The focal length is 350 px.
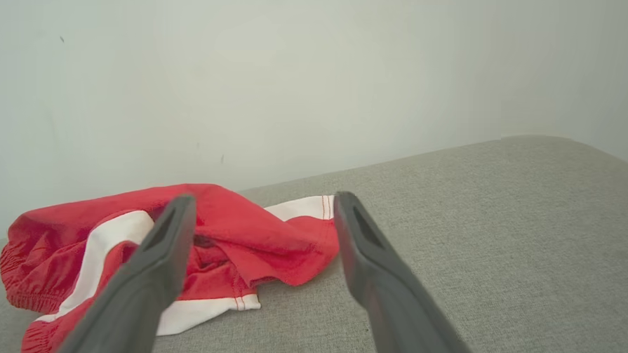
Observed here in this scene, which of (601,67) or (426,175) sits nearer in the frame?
(426,175)

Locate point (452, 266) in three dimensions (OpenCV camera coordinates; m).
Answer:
(0.105, 0.069, 0.270)

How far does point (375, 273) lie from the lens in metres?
0.083

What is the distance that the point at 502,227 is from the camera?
304 millimetres

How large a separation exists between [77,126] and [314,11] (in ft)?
1.467

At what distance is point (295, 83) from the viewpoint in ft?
1.896

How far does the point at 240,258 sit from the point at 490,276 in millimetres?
185

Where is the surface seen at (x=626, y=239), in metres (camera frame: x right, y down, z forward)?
(0.235, 0.048, 0.274)

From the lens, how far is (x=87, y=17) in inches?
20.13

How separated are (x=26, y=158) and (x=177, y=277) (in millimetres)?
705

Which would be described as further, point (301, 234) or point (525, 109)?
point (525, 109)

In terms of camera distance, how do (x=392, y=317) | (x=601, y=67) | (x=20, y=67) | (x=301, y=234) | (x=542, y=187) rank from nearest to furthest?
(x=392, y=317) → (x=301, y=234) → (x=542, y=187) → (x=20, y=67) → (x=601, y=67)

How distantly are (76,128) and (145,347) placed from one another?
2.110 ft

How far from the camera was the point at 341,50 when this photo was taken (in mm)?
565

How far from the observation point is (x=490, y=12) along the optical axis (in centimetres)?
56.1

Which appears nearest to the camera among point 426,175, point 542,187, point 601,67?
point 542,187

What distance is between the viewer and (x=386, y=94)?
597 millimetres

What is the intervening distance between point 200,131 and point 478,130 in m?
0.484

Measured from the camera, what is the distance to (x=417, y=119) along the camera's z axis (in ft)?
2.021

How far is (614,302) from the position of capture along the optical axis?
0.735 feet

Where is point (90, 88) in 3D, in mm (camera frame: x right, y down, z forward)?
(-376, -149, 549)

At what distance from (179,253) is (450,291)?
21.5cm

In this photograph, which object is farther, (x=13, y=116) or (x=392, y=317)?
(x=13, y=116)
